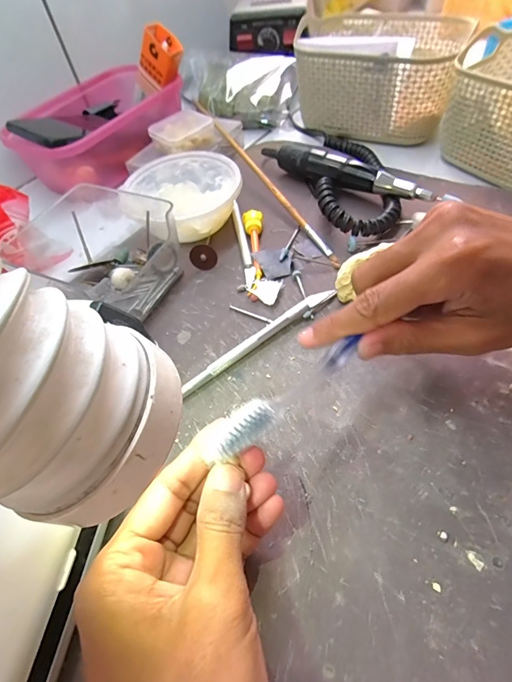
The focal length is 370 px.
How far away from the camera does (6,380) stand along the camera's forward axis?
7.9 cm

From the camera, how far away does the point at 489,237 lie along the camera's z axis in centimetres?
17.3

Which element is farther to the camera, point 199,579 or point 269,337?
point 269,337

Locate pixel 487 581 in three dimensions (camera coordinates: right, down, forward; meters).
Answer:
(0.109, 0.113, 0.176)

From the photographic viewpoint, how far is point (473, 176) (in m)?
0.359

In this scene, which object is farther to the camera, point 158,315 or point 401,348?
point 158,315

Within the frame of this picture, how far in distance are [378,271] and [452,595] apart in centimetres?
16.1

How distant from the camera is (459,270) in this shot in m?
0.168

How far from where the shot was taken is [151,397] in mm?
107

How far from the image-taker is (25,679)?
13.5cm

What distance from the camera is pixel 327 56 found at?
36.8cm

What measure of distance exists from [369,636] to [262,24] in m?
0.616

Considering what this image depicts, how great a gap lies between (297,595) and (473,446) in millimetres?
126

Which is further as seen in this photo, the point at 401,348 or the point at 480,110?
the point at 480,110

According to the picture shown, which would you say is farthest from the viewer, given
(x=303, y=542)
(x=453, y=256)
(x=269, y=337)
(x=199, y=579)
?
(x=269, y=337)

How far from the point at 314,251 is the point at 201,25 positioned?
0.497 metres

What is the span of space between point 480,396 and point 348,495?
0.104 meters

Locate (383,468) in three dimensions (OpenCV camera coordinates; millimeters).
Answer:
(71, 72, 210)

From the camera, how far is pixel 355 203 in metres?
0.356

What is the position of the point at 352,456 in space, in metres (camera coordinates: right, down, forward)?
(0.056, 0.067, 0.216)

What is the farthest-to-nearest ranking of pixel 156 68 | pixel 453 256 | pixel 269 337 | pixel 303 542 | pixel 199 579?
pixel 156 68 > pixel 269 337 > pixel 303 542 > pixel 453 256 > pixel 199 579

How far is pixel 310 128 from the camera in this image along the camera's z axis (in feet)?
1.435

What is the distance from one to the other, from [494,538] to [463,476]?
31 millimetres
